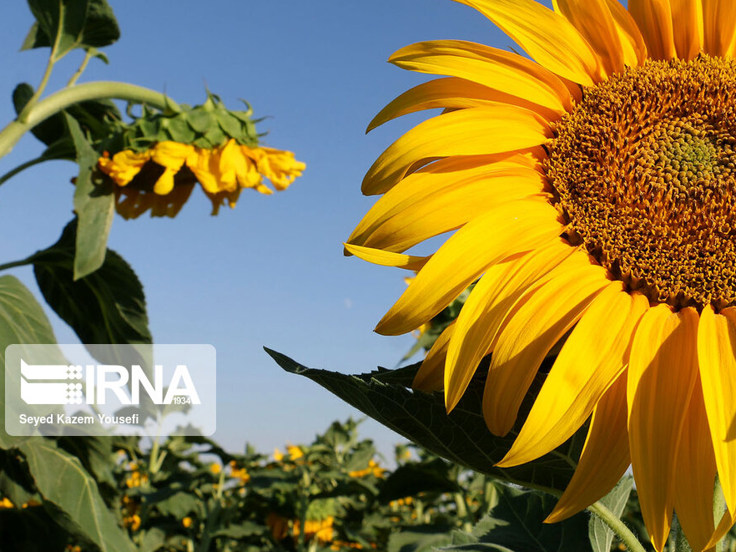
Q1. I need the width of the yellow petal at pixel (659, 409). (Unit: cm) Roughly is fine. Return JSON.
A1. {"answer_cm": 2}

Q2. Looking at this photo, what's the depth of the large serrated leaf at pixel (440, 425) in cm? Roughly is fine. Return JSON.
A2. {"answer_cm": 45}

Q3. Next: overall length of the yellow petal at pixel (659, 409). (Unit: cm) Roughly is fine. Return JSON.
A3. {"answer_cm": 10}

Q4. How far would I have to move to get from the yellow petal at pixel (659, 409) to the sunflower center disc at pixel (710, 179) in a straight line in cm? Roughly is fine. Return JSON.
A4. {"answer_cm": 12}

